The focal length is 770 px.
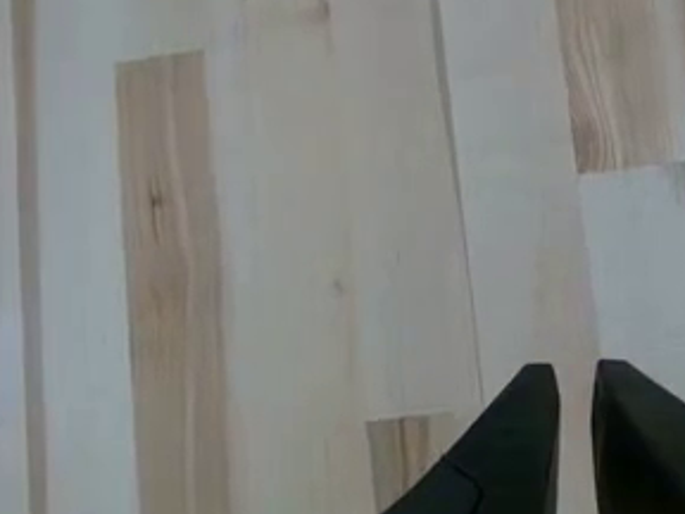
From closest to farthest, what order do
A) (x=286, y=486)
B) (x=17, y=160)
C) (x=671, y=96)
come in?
(x=671, y=96) < (x=286, y=486) < (x=17, y=160)

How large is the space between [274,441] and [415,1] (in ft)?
0.57

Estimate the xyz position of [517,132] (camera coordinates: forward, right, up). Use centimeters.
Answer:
(27.7, 6.4, 4.6)

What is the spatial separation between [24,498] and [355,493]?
0.417ft

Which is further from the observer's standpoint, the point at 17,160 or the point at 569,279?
the point at 17,160

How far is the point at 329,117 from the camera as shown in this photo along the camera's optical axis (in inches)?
11.78

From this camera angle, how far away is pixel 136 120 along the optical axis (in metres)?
0.32

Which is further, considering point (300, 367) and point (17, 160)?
point (17, 160)

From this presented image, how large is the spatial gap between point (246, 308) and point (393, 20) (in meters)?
0.12

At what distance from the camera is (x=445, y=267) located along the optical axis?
0.28 m

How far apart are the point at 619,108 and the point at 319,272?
0.12 meters

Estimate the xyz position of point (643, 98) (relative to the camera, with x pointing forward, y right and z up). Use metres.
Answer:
(0.265, 0.109, 0.058)

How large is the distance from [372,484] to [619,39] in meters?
0.18

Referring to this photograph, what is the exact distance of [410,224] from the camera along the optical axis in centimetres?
28.5

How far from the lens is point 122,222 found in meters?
0.32

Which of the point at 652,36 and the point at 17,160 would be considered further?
the point at 17,160

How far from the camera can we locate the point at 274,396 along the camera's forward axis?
0.29 m

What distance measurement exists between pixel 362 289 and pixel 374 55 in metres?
0.09

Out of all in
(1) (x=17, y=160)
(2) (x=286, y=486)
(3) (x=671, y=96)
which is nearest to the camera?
(3) (x=671, y=96)

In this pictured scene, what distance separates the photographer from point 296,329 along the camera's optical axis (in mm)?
292

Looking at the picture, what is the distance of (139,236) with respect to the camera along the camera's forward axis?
31.6cm

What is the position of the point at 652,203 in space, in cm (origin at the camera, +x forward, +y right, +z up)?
(25.9, 11.0, 1.9)

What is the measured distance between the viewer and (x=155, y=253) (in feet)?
1.03
